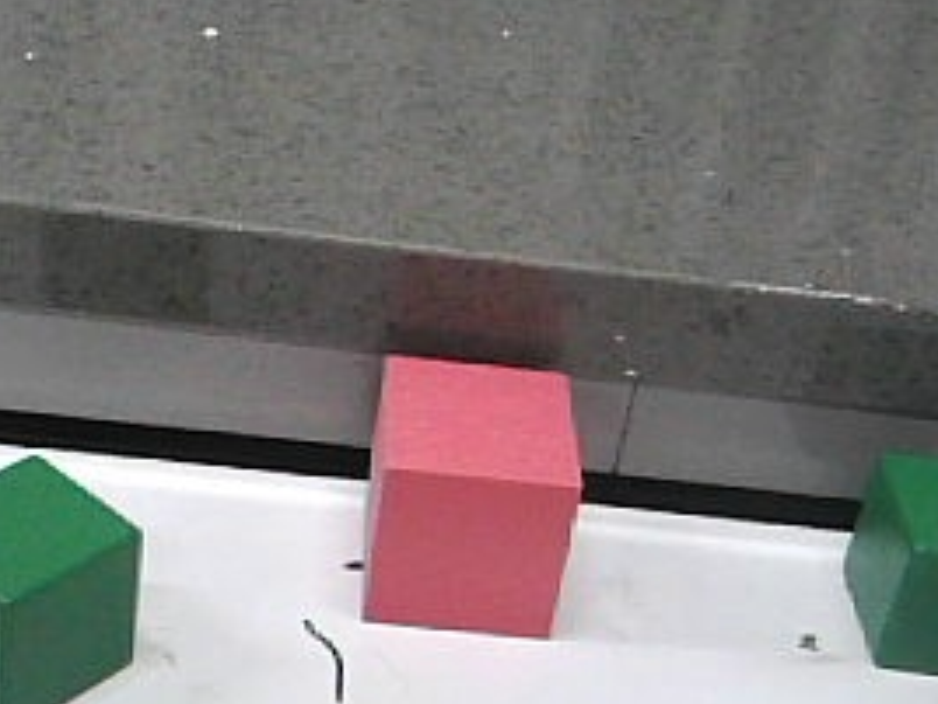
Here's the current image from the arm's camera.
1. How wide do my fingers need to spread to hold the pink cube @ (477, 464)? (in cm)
6.0 cm
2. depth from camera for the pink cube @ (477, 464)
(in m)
0.504 m
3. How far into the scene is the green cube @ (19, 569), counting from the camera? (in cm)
45.8 cm
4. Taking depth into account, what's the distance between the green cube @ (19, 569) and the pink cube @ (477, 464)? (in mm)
135 mm
